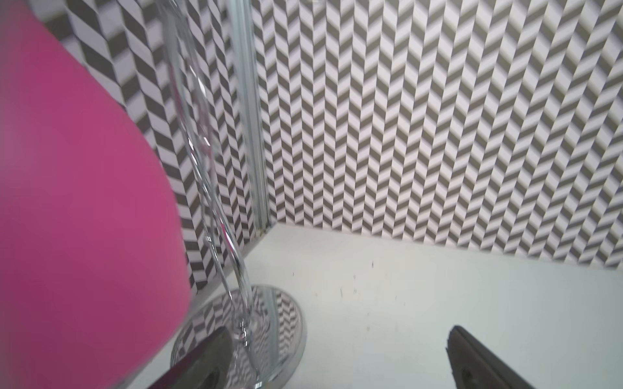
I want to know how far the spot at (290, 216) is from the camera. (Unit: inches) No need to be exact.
About 22 inches.
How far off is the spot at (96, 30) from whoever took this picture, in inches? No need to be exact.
About 9 inches.
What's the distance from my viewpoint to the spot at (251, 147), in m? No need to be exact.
About 0.47 metres.
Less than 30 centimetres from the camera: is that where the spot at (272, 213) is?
Nope.
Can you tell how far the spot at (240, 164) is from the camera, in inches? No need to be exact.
About 18 inches.
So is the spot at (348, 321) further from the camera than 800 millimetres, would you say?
Nope.
